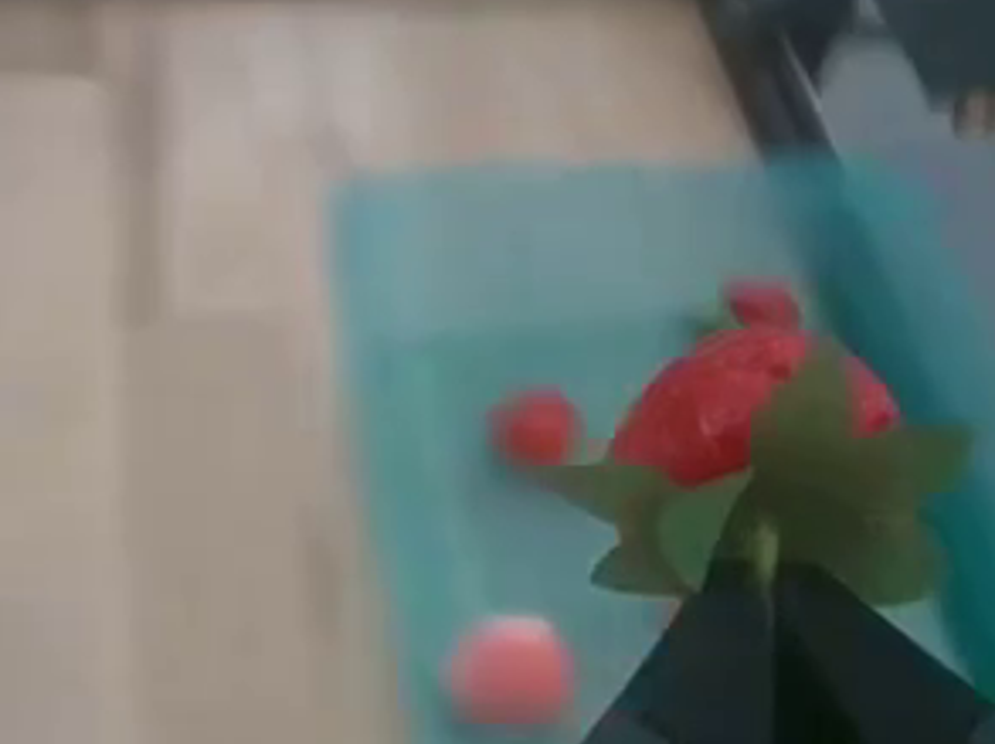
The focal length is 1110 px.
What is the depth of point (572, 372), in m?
0.366
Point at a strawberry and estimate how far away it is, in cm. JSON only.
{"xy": [684, 433], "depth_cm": 12.1}
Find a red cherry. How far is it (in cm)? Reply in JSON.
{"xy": [531, 419], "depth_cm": 34.7}
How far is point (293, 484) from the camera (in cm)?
32.2
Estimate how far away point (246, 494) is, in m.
0.317
